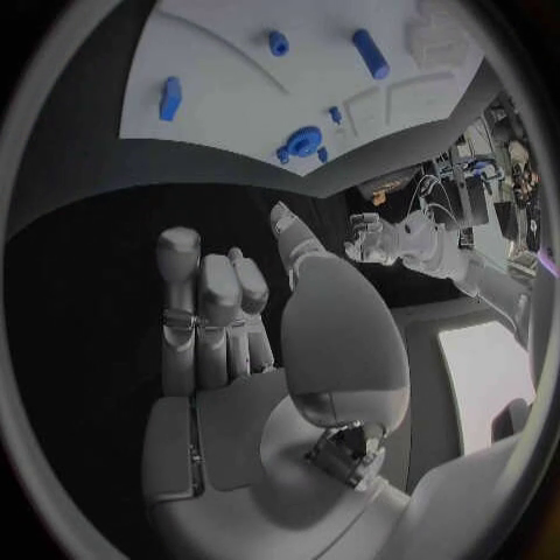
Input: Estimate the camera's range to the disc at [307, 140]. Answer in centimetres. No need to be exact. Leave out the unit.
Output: 21
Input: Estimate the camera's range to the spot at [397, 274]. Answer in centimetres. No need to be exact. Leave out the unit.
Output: 226
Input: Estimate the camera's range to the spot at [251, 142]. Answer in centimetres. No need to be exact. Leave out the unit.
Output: 20
